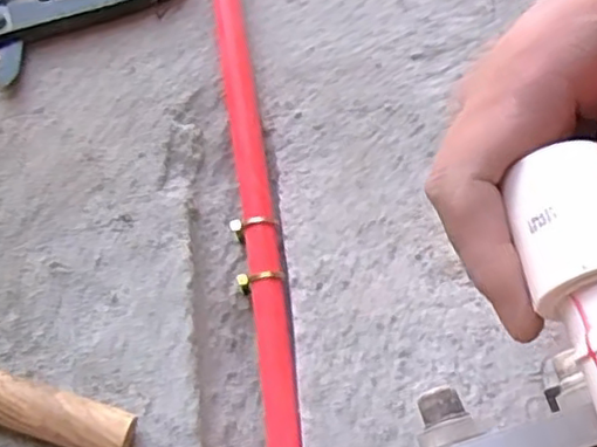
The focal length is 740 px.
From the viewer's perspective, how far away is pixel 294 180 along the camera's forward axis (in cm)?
49.3

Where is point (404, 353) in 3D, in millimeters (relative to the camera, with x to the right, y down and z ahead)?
(63, 78, 449)

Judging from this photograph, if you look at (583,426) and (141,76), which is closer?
(583,426)

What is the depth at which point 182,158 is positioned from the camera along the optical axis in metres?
0.503

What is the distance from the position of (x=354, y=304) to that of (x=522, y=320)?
251mm

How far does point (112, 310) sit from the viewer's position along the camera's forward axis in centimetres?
45.2

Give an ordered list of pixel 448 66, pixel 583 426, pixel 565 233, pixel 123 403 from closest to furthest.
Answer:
pixel 565 233
pixel 583 426
pixel 123 403
pixel 448 66

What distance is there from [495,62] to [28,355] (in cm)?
33.5

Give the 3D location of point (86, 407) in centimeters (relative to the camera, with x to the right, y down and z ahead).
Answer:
(-11.6, 10.0, 41.1)

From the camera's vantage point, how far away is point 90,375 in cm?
43.4

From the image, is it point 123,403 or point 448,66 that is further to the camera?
point 448,66

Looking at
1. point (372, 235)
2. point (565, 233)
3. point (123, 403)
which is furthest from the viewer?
point (372, 235)

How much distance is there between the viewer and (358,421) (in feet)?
1.416

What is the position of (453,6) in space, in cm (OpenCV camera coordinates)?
(11.9, -16.6, 55.8)

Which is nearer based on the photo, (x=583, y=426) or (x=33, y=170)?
(x=583, y=426)

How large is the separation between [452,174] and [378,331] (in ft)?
0.838

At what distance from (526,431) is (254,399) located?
182 mm

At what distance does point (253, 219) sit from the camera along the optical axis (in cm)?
47.4

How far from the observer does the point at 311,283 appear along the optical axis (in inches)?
18.27

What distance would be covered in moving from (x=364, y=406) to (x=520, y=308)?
24.1cm

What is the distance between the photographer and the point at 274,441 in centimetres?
44.4

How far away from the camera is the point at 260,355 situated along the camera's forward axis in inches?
18.00

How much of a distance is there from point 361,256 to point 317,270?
0.029 metres
